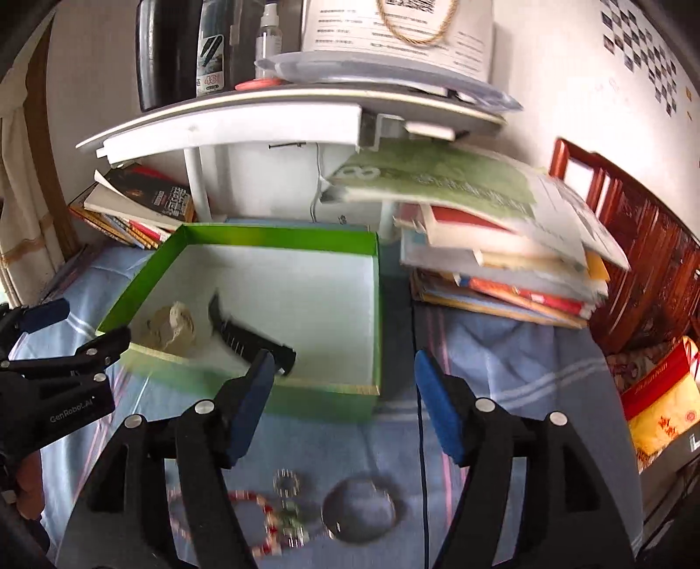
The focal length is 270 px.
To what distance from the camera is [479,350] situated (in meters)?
0.265

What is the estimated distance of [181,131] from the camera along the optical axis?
15.2 cm

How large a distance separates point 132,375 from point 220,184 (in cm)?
39.5

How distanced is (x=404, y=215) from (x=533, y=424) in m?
0.272

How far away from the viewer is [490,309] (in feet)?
1.001

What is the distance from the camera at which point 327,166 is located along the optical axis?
17.62 inches

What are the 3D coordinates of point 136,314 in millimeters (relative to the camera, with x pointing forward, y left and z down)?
(241, 242, 35)

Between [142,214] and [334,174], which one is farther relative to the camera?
[142,214]

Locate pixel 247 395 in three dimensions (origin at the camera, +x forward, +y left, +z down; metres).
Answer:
(0.079, 0.032, 0.036)

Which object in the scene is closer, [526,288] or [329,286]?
[526,288]

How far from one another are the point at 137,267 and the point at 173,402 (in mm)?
270

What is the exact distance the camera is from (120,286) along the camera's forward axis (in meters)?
0.320

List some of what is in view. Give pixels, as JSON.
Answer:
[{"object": "red beaded strand", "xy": [258, 521]}, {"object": "small sparkly ring", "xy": [287, 482]}, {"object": "thin silvery bangle", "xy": [359, 510]}]

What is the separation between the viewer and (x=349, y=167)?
25.2cm

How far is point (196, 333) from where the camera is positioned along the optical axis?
0.273 m

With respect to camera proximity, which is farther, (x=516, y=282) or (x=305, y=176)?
(x=305, y=176)

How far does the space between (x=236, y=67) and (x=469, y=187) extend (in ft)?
0.984

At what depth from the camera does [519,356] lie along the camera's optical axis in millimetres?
262
